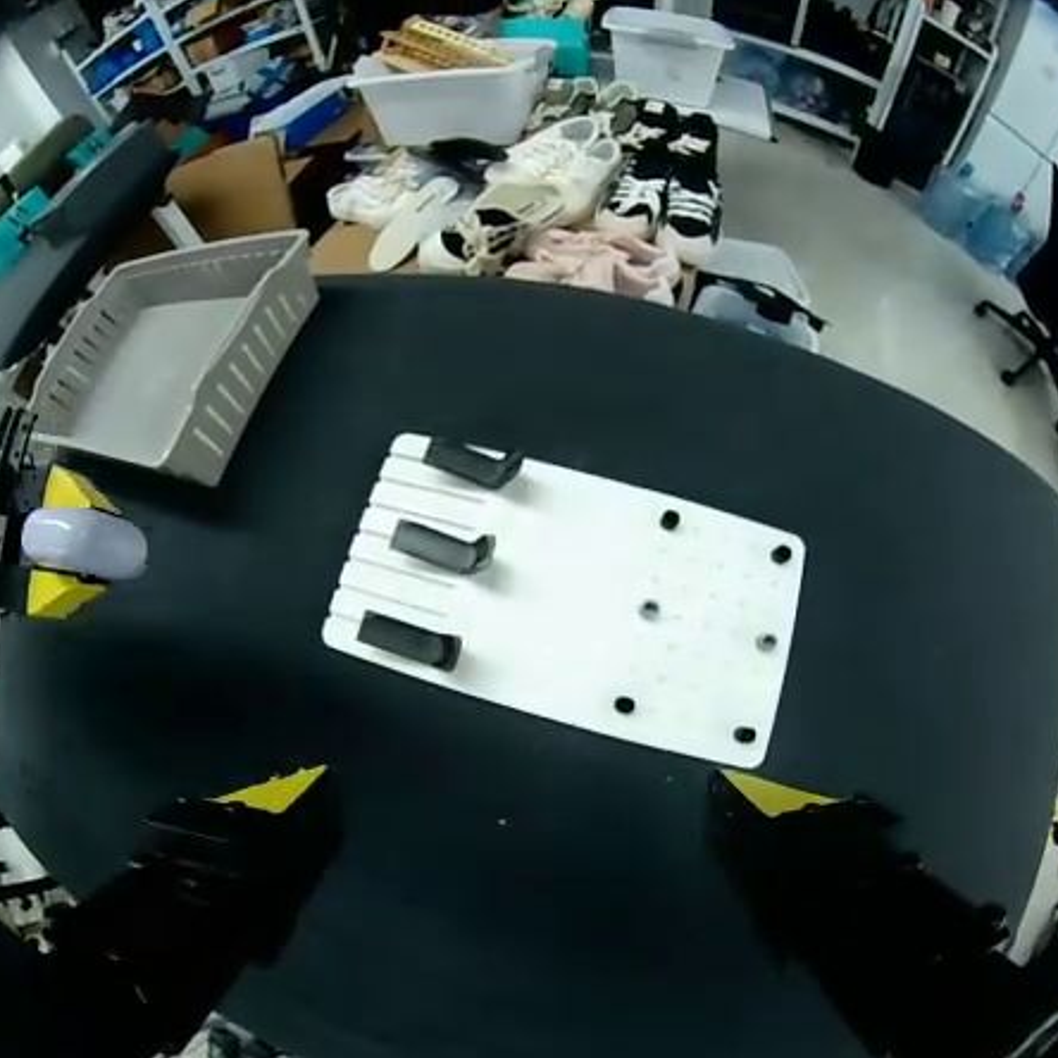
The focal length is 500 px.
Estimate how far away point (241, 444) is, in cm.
36.9
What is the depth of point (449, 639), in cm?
28.0
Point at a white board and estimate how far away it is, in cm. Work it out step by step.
Pixel: (601, 606)
Edges: (538, 714), (603, 480)
Apparent size = sqrt((603 - 538)**2 + (714 - 480)**2) = 243 px
True size ~ 15.7 cm
Depth = focal length * true size / apparent size = 500 * 15.7 / 243 = 32.3 cm
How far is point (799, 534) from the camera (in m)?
0.318
